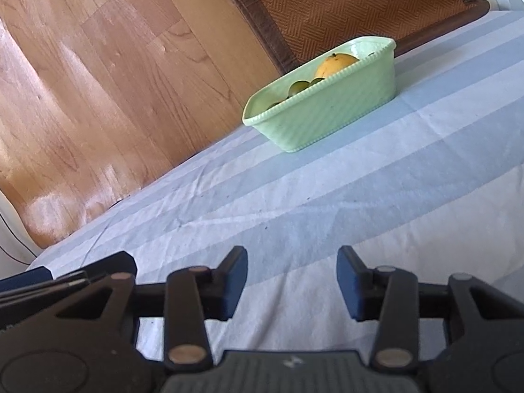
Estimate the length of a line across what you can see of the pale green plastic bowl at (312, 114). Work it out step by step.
Physical size: about 14.9 cm
Edge pixels: (259, 131), (393, 57)
Apparent size = sqrt((393 - 259)^2 + (131 - 57)^2) = 153 px
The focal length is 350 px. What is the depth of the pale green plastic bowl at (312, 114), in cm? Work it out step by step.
Distance from the camera = focal length * physical size / apparent size = 350 * 14.9 / 153 = 34.1 cm
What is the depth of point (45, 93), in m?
0.594
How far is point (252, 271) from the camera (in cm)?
22.6
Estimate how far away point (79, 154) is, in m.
0.657
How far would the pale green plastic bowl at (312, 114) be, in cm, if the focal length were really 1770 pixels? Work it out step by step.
Distance from the camera = focal length * physical size / apparent size = 1770 * 14.9 / 153 = 172.4 cm
